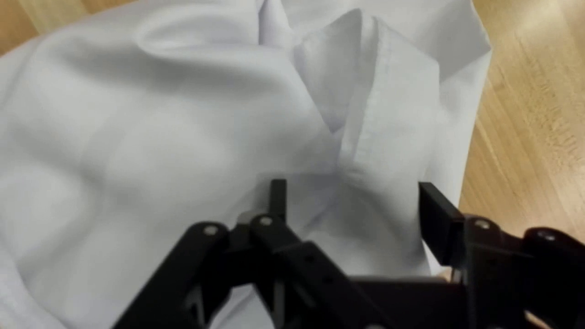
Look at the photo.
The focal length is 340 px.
Operator: What's the depth to the spot at pixel <279, 135>? (Unit: cm)
Robot: 15.4 centimeters
Operator: Is it the case that the spot at pixel <356, 113> lies farther from the camera than the spot at pixel <306, 38>? (Y/N)
Robot: N
Operator: Range to the spot at pixel <71, 235>? (Unit: cm)
Robot: 14.8 centimeters
Operator: What depth does the camera see the spot at pixel <492, 249> at? (Unit: cm)
Robot: 9.9 centimeters
